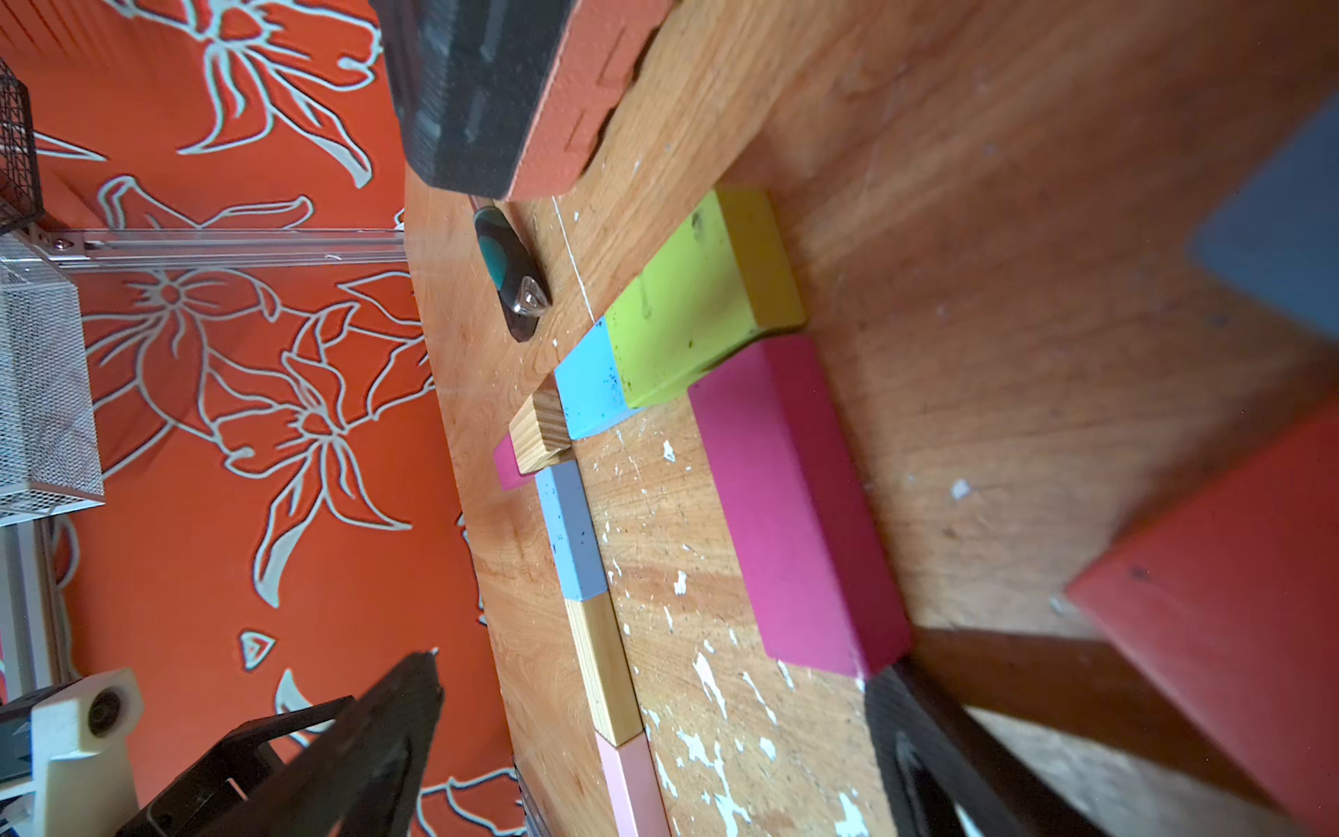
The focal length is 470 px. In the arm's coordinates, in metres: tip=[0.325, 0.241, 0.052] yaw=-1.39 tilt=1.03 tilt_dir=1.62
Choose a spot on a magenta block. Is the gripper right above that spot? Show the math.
Magenta block: pixel (825, 597)
Where the gripper would land: (752, 625)
Offset right in the picture ≈ 0.018 m
Offset up in the picture ≈ 0.020 m
Picture right, in the arm's axes = (cos(yaw), sin(yaw)) = (cos(-1.39), sin(-1.39)) = (0.180, -0.984)
Picture up, in the arm's axes = (-sin(yaw), cos(yaw)) = (0.984, 0.180)
Move = offset right × picture right + offset up × picture up = 0.018 × (0.180, -0.984) + 0.020 × (0.984, 0.180) = (0.023, -0.014) m
New position = tip + move = (0.325, 0.241) + (0.023, -0.014) = (0.348, 0.227) m
Distance to move = √(0.023² + (-0.014)²) = 0.027 m
Lined up (within 0.02 m)? 0.027 ≥ 0.02, so no
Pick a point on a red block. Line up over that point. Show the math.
Red block: pixel (1211, 594)
Where the gripper would land: (752, 625)
Offset right in the picture ≈ 0.058 m
Offset up in the picture ≈ 0.048 m
Picture right, in the arm's axes = (cos(yaw), sin(yaw)) = (cos(-1.39), sin(-1.39)) = (0.180, -0.984)
Picture up, in the arm's axes = (-sin(yaw), cos(yaw)) = (0.984, 0.180)
Move = offset right × picture right + offset up × picture up = 0.058 × (0.180, -0.984) + 0.048 × (0.984, 0.180) = (0.058, -0.048) m
New position = tip + move = (0.325, 0.241) + (0.058, -0.048) = (0.383, 0.193) m
Distance to move = √(0.058² + (-0.048)²) = 0.075 m
Lined up before the move (within 0.02 m)? 0.075 ≥ 0.02, so no
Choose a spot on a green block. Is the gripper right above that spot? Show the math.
Green block: pixel (713, 294)
Where the gripper would land: (752, 625)
Offset right in the picture ≈ -0.019 m
Offset up in the picture ≈ 0.068 m
Picture right, in the arm's axes = (cos(yaw), sin(yaw)) = (cos(-1.39), sin(-1.39)) = (0.180, -0.984)
Picture up, in the arm's axes = (-sin(yaw), cos(yaw)) = (0.984, 0.180)
Move = offset right × picture right + offset up × picture up = -0.019 × (0.180, -0.984) + 0.068 × (0.984, 0.180) = (0.063, 0.031) m
New position = tip + move = (0.325, 0.241) + (0.063, 0.031) = (0.388, 0.272) m
Distance to move = √(0.063² + 0.031²) = 0.070 m
Lined up (within 0.02 m)? 0.070 ≥ 0.02, so no
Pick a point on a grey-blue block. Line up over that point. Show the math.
Grey-blue block: pixel (560, 486)
Where the gripper would land: (752, 625)
Offset right in the picture ≈ -0.133 m
Offset up in the picture ≈ -0.029 m (measured parallel to the ground, though from here the point appears above the landing spot)
Picture right, in the arm's axes = (cos(yaw), sin(yaw)) = (cos(-1.39), sin(-1.39)) = (0.180, -0.984)
Picture up, in the arm's axes = (-sin(yaw), cos(yaw)) = (0.984, 0.180)
Move = offset right × picture right + offset up × picture up = -0.133 × (0.180, -0.984) + (-0.029) × (0.984, 0.180) = (-0.052, 0.126) m
New position = tip + move = (0.325, 0.241) + (-0.052, 0.126) = (0.273, 0.367) m
Distance to move = √((-0.052)² + 0.126²) = 0.136 m
Lined up before the move (within 0.02 m)? 0.136 ≥ 0.02, so no
